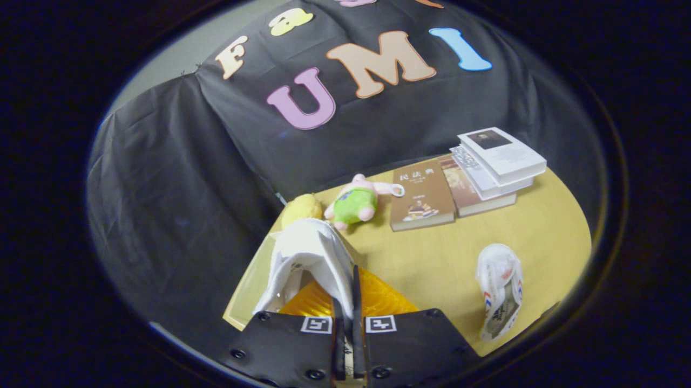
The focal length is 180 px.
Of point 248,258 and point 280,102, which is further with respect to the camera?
point 248,258

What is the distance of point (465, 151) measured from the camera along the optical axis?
43.4 cm

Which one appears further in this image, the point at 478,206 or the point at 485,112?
the point at 485,112

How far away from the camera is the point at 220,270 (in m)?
0.613

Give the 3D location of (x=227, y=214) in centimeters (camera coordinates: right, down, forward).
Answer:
(-61.5, 7.7, 73.8)

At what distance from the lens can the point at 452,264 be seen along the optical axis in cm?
28.6

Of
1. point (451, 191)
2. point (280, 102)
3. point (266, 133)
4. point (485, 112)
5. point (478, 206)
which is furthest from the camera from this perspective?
point (266, 133)

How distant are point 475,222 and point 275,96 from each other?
92.4cm

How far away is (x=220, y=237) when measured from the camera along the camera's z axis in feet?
2.209

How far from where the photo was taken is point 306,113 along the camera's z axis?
0.681 metres

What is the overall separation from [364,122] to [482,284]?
0.733 meters

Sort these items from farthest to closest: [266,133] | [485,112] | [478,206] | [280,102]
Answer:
[266,133], [280,102], [485,112], [478,206]

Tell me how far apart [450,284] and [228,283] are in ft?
2.963

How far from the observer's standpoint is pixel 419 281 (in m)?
0.293

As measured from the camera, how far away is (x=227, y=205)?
74.6 centimetres

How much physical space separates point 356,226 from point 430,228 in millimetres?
207

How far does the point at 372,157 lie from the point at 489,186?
557mm

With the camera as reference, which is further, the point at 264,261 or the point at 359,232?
the point at 359,232

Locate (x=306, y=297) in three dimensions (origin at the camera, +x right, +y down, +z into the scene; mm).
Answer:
(-26, 69, 92)

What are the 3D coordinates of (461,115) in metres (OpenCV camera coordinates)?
(0.447, -0.391, 0.522)

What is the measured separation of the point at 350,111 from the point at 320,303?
0.746m

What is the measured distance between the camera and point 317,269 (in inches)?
4.50

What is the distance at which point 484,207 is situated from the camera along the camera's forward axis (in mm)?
318
